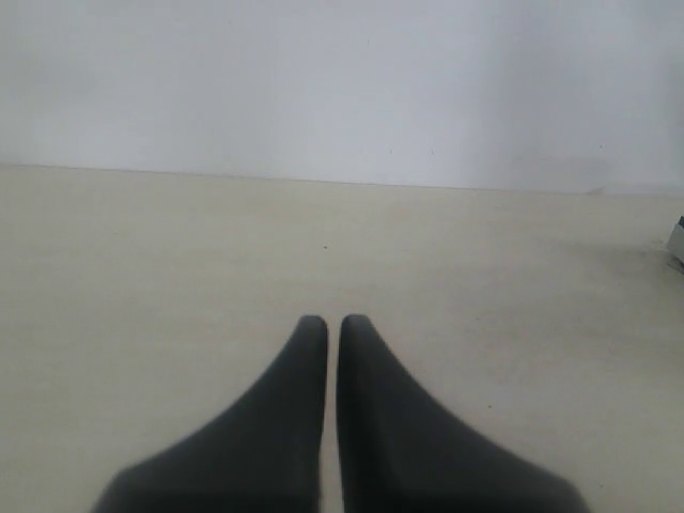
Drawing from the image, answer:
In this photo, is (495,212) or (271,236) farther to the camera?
(495,212)

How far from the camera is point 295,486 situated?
5.3 centimetres

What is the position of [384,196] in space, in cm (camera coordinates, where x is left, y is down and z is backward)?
(-5.7, -4.7, -67.4)

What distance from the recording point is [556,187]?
70.8cm

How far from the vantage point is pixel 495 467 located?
0.198 ft

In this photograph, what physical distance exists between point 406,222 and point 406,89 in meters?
0.162

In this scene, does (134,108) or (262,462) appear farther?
(134,108)

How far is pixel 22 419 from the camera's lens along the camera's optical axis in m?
0.339

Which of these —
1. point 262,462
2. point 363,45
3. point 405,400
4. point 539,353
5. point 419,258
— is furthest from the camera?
point 363,45

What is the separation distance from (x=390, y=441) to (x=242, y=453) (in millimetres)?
18

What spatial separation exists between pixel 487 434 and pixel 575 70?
1.510 feet

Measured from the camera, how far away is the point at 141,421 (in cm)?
34.3

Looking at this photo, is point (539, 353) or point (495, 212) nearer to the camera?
point (539, 353)

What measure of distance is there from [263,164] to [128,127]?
0.169 meters

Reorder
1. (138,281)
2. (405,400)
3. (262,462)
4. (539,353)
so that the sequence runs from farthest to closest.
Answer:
1. (138,281)
2. (539,353)
3. (405,400)
4. (262,462)

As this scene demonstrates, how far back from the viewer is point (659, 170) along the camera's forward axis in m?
0.696

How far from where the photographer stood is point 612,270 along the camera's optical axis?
1.779 feet

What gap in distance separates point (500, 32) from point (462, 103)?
3.44 inches

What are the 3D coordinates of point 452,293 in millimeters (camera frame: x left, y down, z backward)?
(-105, 56, -491)

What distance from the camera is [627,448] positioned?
34.6 centimetres

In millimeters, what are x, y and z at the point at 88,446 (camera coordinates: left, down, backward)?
(154, 130, -324)

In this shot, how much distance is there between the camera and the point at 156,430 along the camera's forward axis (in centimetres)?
33.8

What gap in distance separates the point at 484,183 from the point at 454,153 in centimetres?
6.3
